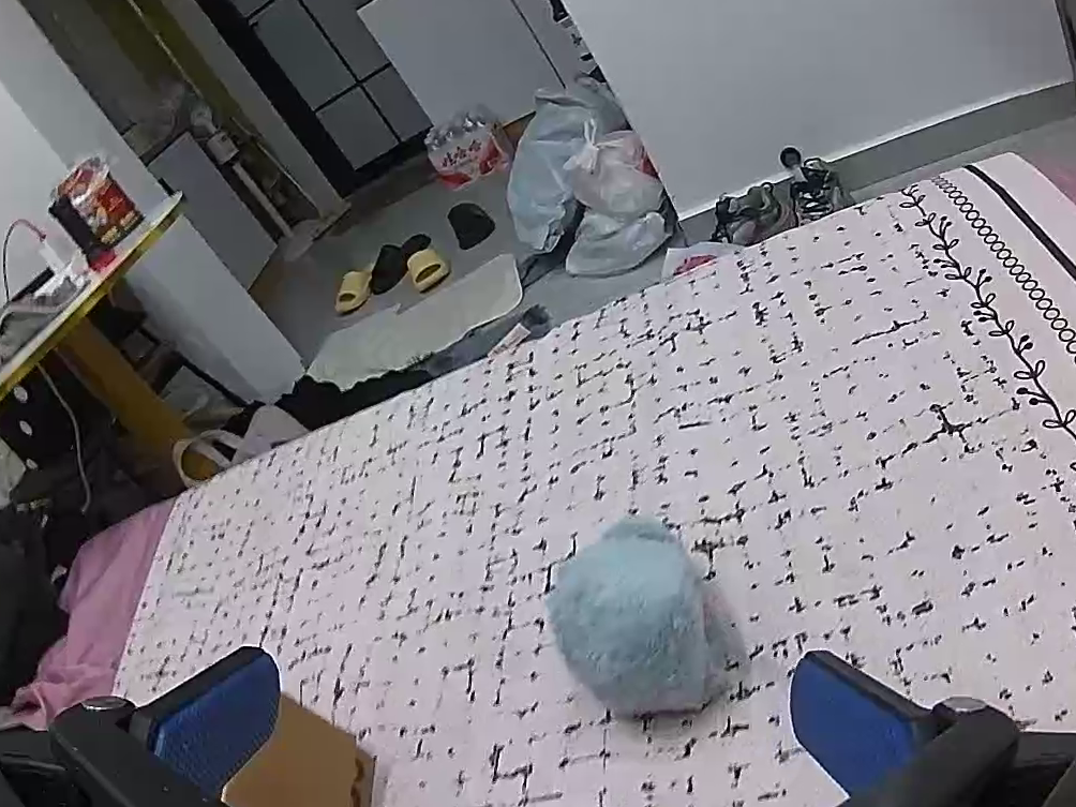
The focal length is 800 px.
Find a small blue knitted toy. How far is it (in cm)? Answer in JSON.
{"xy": [637, 628], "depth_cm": 33.6}
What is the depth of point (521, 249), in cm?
197.4
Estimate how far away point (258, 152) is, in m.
3.078
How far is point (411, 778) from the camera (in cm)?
41.0
